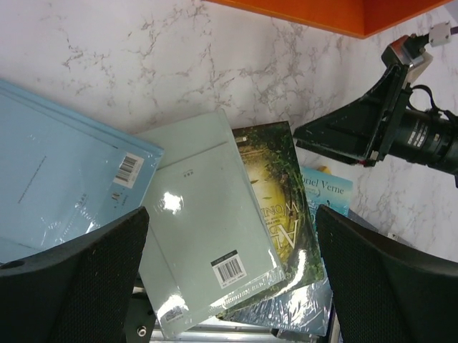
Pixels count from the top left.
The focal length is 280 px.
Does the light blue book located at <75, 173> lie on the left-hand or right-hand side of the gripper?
Looks like left.
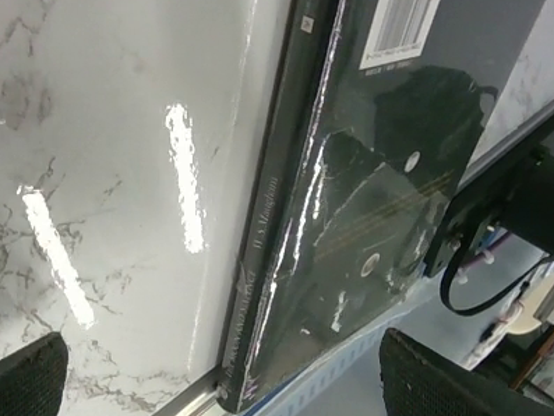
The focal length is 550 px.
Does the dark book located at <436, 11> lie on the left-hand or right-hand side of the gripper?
Looks like right.
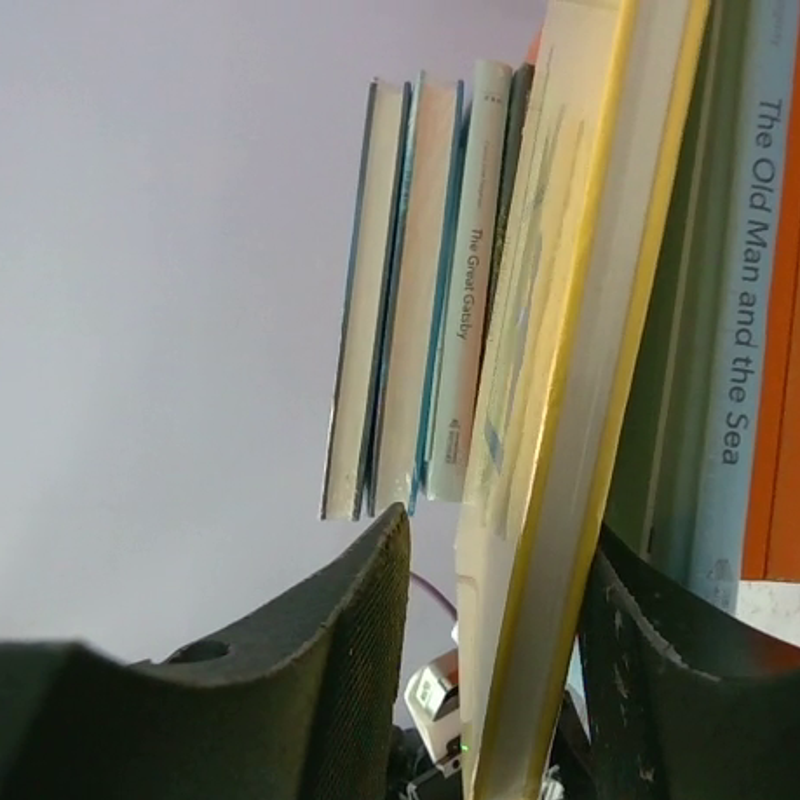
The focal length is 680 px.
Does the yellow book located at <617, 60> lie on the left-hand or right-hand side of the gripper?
Looks like right.
